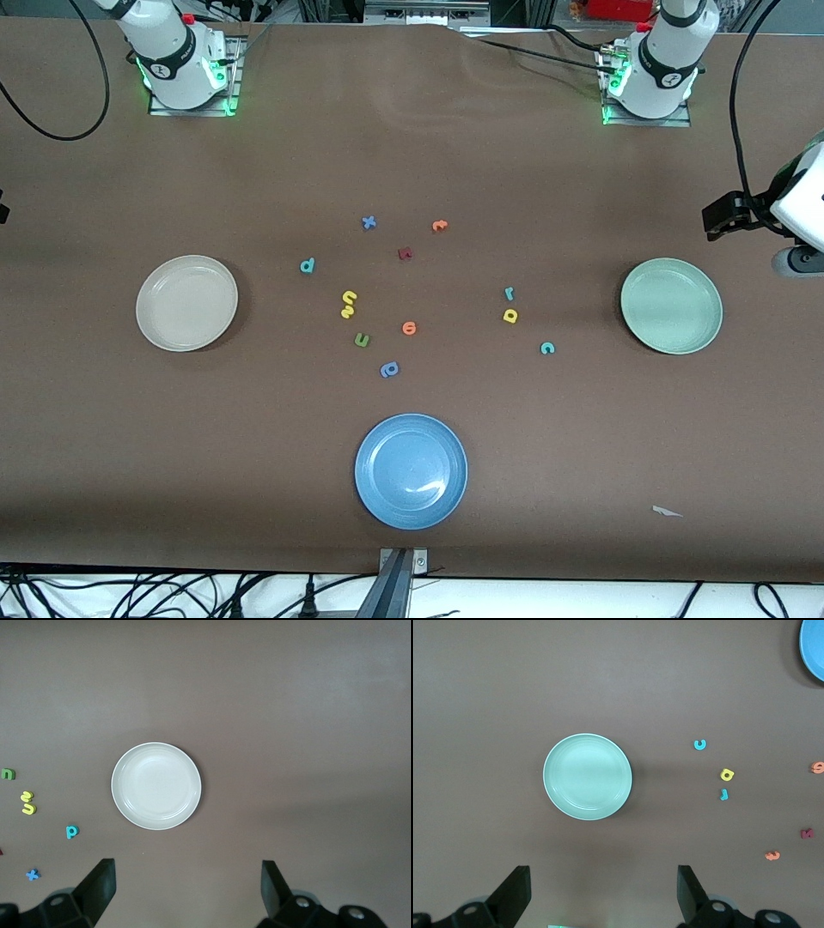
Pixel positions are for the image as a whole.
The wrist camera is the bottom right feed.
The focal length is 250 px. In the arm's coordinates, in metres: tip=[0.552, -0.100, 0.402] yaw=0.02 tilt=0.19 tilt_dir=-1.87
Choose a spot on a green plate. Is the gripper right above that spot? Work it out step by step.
Green plate: at (587, 777)
Spot straight below the gripper: (626, 758)
Offset right in the image ~ -0.089 m
Offset up in the image ~ -0.045 m
Image right, in the arm's axes = (cos(yaw), sin(yaw)) = (cos(0.02), sin(0.02)) = (1.000, 0.020)
Image up, in the arm's axes = (-sin(yaw), cos(yaw)) = (-0.020, 1.000)
Move = offset right * image right + offset up * image up = -0.089 * (1.000, 0.020) + (-0.045) * (-0.020, 1.000) = (-0.088, -0.047) m
New position = tip + move = (0.552, -0.100) + (-0.088, -0.047) = (0.464, -0.147) m
Length of the move = sqrt((-0.088)**2 + (-0.047)**2) = 0.100 m
Lined up (within 0.02 m)? 0.100 >= 0.02, so no
